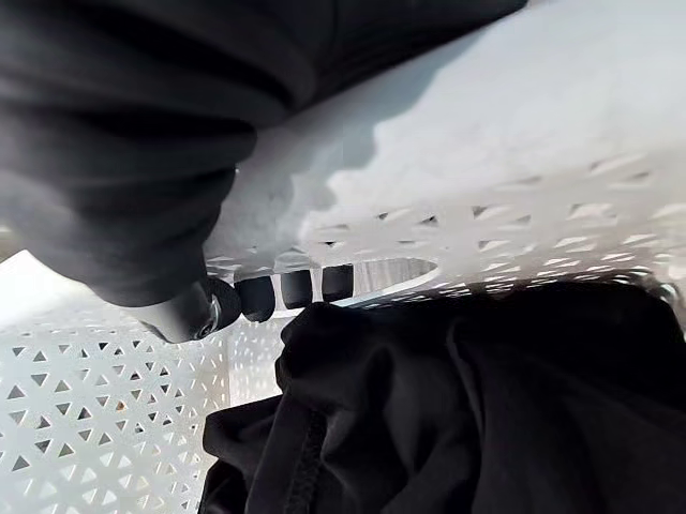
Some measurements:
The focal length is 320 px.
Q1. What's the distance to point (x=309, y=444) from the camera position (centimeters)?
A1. Point (x=309, y=444) sits about 12.4 cm away.

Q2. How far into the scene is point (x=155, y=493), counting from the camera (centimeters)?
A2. 21.2 cm or so.

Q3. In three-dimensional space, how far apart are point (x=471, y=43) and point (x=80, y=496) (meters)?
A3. The distance is about 0.262 m.

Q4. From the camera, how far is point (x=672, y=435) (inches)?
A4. That's 4.1 in.

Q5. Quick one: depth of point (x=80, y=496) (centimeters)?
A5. It's about 17.8 cm away.

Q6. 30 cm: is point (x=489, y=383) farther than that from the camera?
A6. no

